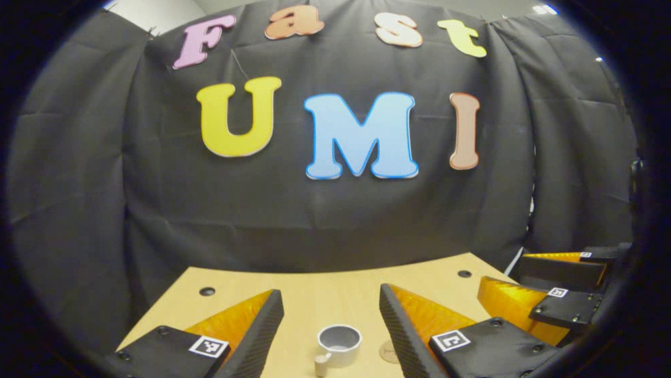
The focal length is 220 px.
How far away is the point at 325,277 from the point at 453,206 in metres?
0.594

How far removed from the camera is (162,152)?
0.642 meters

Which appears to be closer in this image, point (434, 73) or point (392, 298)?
point (392, 298)

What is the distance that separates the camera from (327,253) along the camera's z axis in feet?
2.526

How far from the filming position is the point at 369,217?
0.761 m

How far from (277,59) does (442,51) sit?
69.9 cm

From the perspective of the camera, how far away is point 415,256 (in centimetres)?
80.1

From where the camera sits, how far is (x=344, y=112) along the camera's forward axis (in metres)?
0.698

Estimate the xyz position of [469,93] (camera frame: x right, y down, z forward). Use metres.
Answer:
(0.580, -0.462, 0.697)

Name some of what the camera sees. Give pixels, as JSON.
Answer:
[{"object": "round coaster", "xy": [390, 350]}, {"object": "grey cup", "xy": [338, 342]}]

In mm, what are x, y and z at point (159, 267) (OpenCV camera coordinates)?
(-865, 444, 715)

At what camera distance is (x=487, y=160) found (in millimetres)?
745

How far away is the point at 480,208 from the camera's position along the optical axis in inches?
30.99

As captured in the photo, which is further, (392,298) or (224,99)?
(224,99)

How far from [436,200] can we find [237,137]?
78.6 cm

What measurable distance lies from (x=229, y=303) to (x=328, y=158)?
24.58 inches

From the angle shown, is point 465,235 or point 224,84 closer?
point 224,84

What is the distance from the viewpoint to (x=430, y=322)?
0.077 m
